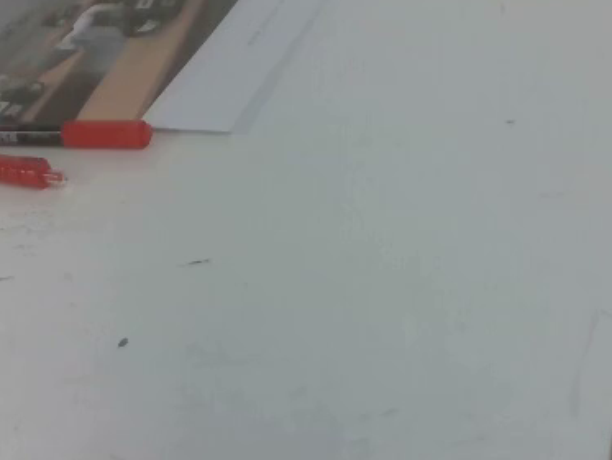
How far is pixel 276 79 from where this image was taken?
1.586 feet

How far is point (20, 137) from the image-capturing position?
46.9 centimetres

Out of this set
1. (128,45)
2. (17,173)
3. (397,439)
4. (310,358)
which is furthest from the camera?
(128,45)

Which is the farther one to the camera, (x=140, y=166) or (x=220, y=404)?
(x=140, y=166)

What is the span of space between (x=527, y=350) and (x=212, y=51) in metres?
0.271

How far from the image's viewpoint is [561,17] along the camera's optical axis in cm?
48.9

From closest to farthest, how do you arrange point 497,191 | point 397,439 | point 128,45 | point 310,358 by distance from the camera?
point 397,439 < point 310,358 < point 497,191 < point 128,45

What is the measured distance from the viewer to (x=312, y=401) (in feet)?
1.006

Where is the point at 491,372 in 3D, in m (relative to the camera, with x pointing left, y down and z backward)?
(-0.057, 0.044, -0.306)

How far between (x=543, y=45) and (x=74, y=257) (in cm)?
23.6

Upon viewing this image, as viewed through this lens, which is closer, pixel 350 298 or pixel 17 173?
pixel 350 298

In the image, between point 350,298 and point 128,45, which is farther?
point 128,45

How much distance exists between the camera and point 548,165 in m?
0.392

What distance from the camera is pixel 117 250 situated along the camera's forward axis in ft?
1.275

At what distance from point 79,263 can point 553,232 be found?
0.588 feet

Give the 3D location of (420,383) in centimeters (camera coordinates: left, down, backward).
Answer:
(-3.6, 4.8, -30.6)

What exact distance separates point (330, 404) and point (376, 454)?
0.025 metres

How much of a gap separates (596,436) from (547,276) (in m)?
0.072

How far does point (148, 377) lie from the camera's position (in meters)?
0.328

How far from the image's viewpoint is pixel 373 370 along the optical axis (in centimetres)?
31.4

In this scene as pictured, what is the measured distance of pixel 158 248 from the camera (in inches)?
15.17

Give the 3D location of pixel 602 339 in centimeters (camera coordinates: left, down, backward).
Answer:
(-9.3, 3.4, -31.1)
